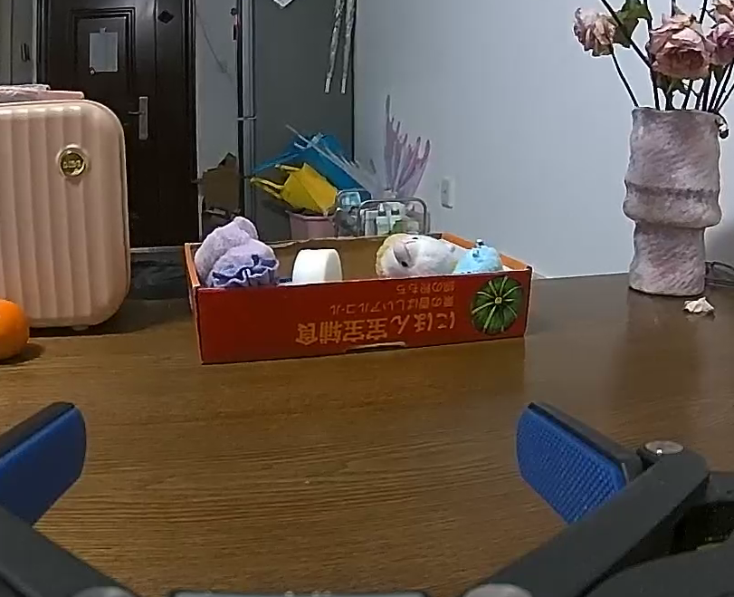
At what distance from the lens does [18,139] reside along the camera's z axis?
580 millimetres

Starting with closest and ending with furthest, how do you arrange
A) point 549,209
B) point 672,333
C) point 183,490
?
point 183,490
point 672,333
point 549,209

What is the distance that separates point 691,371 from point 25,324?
620 millimetres

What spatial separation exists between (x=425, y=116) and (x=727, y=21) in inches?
66.92

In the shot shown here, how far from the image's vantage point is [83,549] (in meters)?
0.31

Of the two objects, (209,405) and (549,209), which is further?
(549,209)

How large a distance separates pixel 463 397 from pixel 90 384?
0.31m

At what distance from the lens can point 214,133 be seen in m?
4.78

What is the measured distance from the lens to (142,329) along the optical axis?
679mm

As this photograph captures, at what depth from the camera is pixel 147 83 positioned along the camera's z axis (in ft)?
14.91

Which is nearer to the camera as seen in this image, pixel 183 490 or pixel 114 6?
pixel 183 490

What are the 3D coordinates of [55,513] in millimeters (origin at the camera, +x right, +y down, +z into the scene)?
(-173, 126, 343)

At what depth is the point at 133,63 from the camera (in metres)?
4.49

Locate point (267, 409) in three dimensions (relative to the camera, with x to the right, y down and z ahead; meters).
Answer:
(-0.074, 0.084, 0.506)

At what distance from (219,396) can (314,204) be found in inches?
93.47

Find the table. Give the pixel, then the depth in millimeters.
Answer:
[308,417], 494 millimeters

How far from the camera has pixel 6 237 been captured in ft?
1.97

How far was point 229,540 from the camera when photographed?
339 millimetres

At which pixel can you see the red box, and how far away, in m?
(362, 312), 0.617 m
